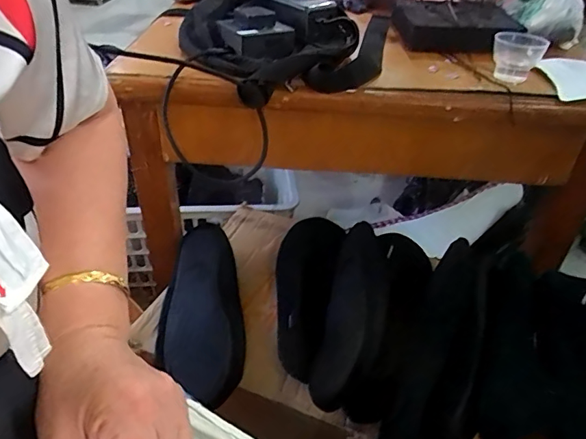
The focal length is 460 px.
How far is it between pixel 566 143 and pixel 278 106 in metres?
0.31

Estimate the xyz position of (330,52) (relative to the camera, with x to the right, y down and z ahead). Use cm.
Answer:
(4.5, -20.1, 55.8)

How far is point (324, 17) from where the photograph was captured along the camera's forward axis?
0.57 metres

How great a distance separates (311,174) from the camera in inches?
58.04

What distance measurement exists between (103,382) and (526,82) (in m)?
0.55

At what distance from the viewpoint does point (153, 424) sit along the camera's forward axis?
243 millimetres

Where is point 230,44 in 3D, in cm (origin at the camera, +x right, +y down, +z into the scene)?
(-7.4, -20.8, 55.0)

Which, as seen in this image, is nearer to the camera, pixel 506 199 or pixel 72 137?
pixel 72 137

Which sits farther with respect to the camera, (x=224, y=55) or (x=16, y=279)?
(x=224, y=55)

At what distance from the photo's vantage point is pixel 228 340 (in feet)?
1.87

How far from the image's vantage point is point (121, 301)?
321 millimetres

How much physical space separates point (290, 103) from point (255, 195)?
1.808 feet

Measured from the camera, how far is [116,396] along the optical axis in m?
0.24

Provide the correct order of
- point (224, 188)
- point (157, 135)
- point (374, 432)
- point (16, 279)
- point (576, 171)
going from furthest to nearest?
point (224, 188) → point (576, 171) → point (157, 135) → point (374, 432) → point (16, 279)

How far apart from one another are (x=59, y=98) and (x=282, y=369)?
402mm

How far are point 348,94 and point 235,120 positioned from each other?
145mm

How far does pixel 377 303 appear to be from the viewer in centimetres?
53.2

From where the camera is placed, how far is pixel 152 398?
0.823 feet

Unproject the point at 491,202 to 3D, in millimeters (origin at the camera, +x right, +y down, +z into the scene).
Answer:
(469, -40, 1107)

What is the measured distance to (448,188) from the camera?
115.9 centimetres

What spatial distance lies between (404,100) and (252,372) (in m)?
0.37

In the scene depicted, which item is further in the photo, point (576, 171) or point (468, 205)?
point (468, 205)

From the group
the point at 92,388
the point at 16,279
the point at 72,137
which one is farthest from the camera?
the point at 72,137
